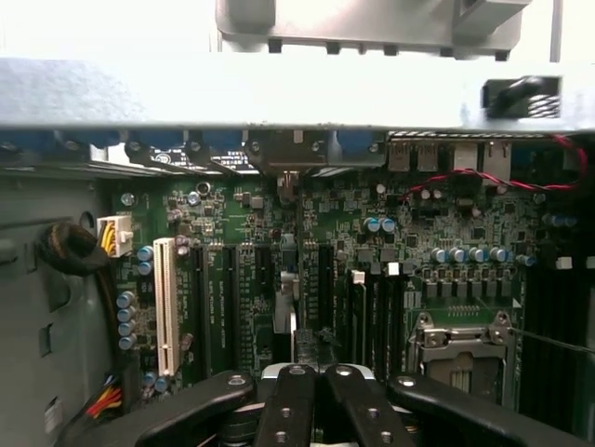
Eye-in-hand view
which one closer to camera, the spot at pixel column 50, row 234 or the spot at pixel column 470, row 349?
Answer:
The spot at pixel column 50, row 234.
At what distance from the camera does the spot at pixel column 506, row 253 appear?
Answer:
Around 242mm.
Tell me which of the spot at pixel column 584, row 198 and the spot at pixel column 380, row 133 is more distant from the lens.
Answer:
The spot at pixel column 584, row 198.
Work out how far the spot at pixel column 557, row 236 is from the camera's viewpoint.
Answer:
Around 248mm.
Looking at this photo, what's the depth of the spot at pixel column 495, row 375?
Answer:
Around 253mm.
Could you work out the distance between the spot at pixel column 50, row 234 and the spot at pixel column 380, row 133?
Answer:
Around 157mm.
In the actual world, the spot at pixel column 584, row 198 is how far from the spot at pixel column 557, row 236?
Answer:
Around 31mm.
